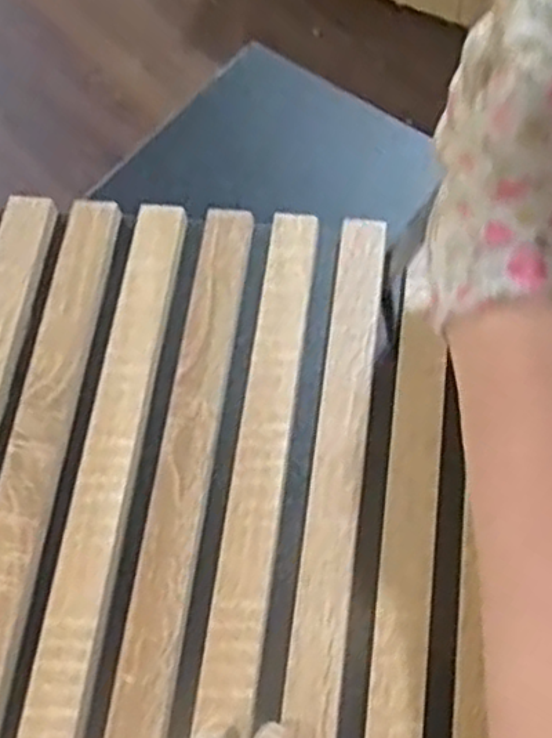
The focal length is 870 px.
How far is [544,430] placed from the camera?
25.8cm

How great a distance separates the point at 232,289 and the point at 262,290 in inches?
0.55

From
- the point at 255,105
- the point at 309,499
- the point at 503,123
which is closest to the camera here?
the point at 503,123

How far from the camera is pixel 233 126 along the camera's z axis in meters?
0.47

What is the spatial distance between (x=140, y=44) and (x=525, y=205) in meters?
0.42

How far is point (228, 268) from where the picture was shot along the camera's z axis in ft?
1.32

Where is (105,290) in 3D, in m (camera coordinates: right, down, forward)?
(-0.074, -0.032, 0.399)

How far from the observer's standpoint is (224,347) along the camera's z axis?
0.38 metres

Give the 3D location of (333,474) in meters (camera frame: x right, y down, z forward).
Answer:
(0.023, 0.043, 0.345)

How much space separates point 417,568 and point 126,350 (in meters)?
0.16

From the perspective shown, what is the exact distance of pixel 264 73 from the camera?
1.611ft

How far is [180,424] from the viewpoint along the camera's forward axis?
36.4 centimetres

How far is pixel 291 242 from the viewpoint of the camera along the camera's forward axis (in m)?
0.40

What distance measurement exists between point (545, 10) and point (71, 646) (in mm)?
266

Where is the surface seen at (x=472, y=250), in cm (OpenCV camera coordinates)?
(6.5, -3.8, 29.0)

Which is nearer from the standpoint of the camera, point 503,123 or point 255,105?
point 503,123

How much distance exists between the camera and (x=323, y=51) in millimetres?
613

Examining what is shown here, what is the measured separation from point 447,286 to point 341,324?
0.296 feet

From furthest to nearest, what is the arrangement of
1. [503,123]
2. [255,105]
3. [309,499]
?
1. [255,105]
2. [309,499]
3. [503,123]

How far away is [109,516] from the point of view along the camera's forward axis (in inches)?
13.65

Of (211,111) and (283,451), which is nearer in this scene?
(283,451)

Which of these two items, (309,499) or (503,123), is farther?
(309,499)

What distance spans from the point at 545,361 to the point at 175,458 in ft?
0.52
